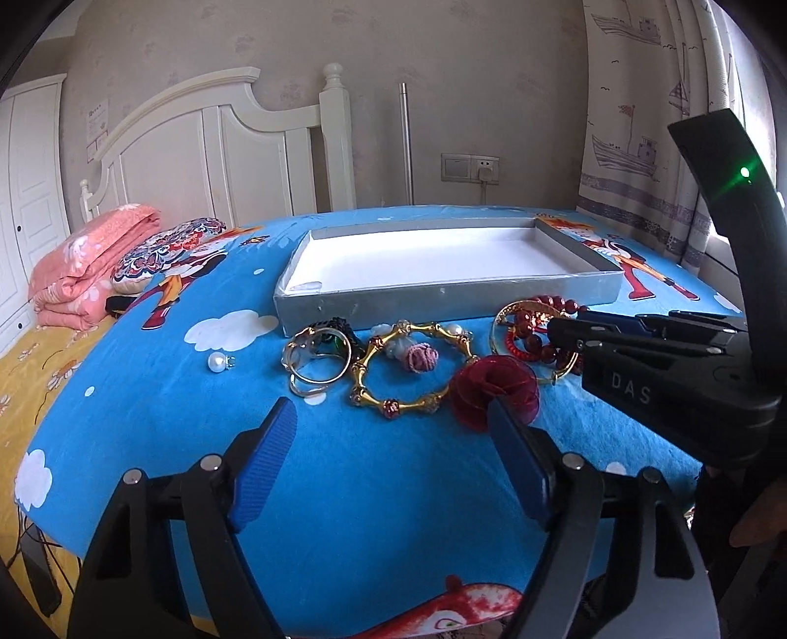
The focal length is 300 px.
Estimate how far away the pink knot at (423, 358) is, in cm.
16.4
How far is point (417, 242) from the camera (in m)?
0.348
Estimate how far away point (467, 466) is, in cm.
12.3
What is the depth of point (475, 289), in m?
0.208
